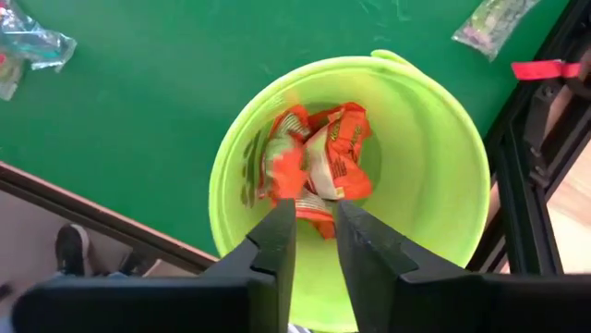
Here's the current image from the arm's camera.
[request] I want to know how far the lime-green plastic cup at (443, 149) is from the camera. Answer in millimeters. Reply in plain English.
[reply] The lime-green plastic cup at (443, 149) is at a depth of 180 mm.
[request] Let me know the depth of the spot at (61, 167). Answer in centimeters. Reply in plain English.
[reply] The camera is separated from the spot at (61, 167) by 25.8 cm.
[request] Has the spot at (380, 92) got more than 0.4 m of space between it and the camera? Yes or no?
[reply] no
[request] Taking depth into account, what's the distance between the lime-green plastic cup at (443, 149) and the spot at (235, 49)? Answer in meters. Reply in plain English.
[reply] The estimated distance from the spot at (235, 49) to the lime-green plastic cup at (443, 149) is 0.175 m.
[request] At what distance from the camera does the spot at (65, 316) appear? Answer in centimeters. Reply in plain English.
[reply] Seen from the camera, the spot at (65, 316) lies at a depth of 3.5 cm.
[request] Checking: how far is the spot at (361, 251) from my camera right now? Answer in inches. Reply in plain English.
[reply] In camera coordinates, the spot at (361, 251) has a depth of 3.1 in.
